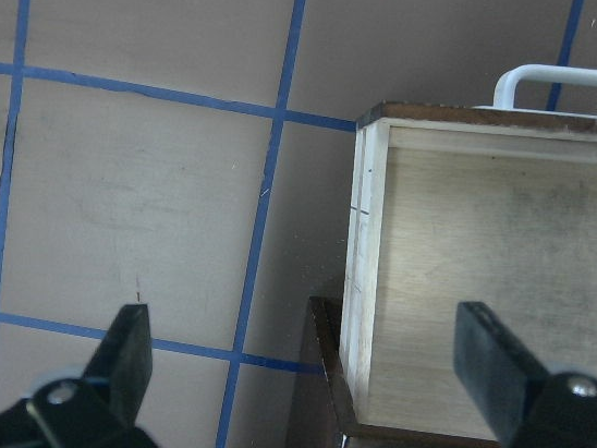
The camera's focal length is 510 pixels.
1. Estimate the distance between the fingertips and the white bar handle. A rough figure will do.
29 centimeters
